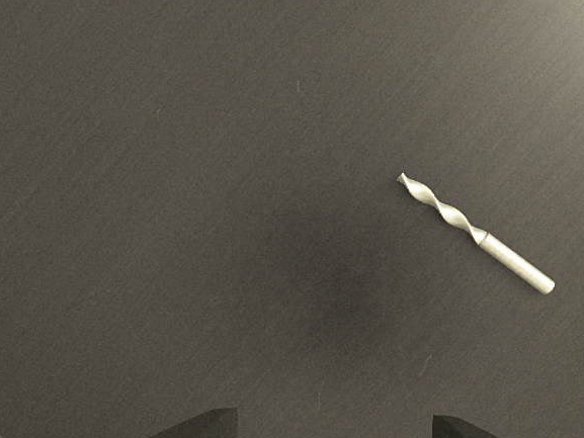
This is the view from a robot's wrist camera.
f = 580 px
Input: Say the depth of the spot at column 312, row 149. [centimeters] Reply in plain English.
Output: The spot at column 312, row 149 has a depth from the camera of 21.1 centimetres.
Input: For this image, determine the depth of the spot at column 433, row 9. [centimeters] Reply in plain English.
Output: The distance between the lens and the spot at column 433, row 9 is 20.4 centimetres.
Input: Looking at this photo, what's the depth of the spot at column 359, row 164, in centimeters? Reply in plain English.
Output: Along the camera's viewing axis, the spot at column 359, row 164 is 21.0 centimetres out.
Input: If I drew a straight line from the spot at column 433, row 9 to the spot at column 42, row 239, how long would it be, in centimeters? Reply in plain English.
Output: The real-world distance between the spot at column 433, row 9 and the spot at column 42, row 239 is approximately 16.6 centimetres.
